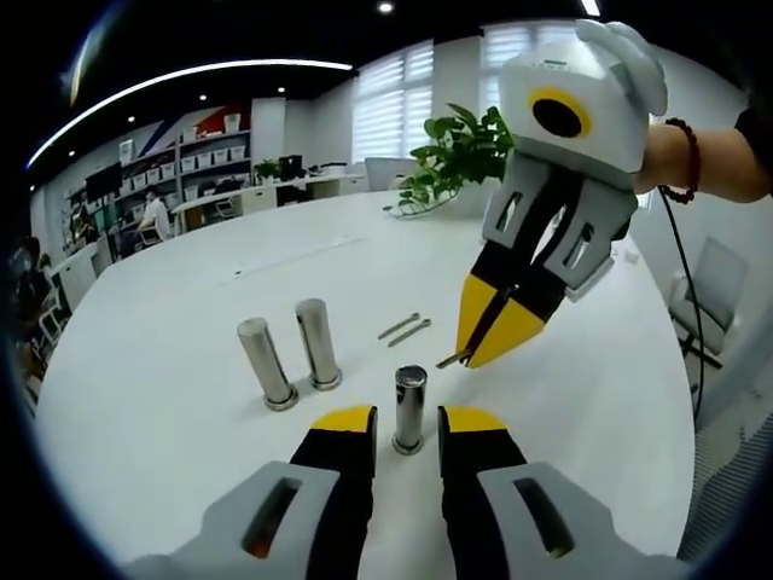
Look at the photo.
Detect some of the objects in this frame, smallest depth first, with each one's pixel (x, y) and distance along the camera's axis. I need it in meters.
green potted plant: [465, 155], 0.624 m
gray office chair: [382, 173], 1.613 m
green potted plant: [266, 170], 2.778 m
white storage bin: [232, 122], 3.430 m
white storage bin: [237, 152], 3.748 m

